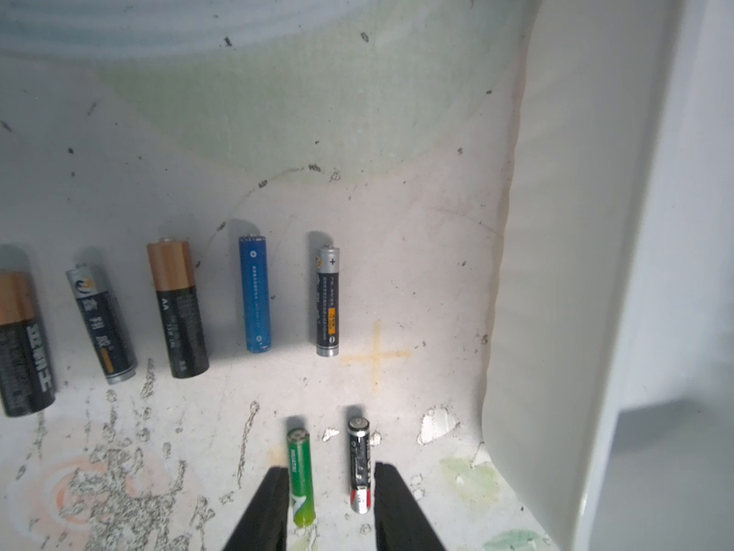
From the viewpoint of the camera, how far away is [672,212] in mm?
166

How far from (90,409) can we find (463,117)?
19.1 centimetres

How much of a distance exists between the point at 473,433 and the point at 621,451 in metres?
0.089

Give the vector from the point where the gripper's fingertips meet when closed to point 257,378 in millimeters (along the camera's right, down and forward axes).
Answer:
(-38, -12, 36)

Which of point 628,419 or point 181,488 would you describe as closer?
point 181,488

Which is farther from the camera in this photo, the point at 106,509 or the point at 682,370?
the point at 682,370

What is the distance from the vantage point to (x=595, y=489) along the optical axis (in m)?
0.091

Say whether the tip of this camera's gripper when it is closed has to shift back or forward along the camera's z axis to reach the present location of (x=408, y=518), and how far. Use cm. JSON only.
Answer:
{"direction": "back", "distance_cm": 2.4}

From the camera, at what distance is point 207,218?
114 millimetres

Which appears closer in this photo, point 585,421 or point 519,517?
point 585,421

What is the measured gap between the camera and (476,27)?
0.130m

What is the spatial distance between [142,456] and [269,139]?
0.445 feet

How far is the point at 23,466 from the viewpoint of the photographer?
10.9 centimetres

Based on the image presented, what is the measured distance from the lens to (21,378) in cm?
9.5

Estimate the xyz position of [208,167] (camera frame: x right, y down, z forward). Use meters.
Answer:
(-0.060, -0.038, 0.112)

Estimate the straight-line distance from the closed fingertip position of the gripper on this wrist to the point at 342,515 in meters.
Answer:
0.083

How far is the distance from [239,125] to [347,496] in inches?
6.47

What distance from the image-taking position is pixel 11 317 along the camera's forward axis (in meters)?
0.092

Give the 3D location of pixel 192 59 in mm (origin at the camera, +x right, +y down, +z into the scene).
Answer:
(-62, -71, 105)

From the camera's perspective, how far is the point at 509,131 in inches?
5.57

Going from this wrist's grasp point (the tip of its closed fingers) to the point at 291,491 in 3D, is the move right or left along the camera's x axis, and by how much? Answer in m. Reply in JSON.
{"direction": "left", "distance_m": 0.025}

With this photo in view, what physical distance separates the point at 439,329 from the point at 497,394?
0.121 ft

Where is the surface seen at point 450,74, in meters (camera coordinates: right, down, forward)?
(0.032, -0.075, 0.131)

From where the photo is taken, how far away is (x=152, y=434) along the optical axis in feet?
0.396

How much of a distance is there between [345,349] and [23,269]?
12.6 centimetres

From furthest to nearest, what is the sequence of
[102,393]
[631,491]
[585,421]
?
[631,491] > [102,393] > [585,421]

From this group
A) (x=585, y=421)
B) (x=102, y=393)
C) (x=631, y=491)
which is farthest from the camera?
(x=631, y=491)
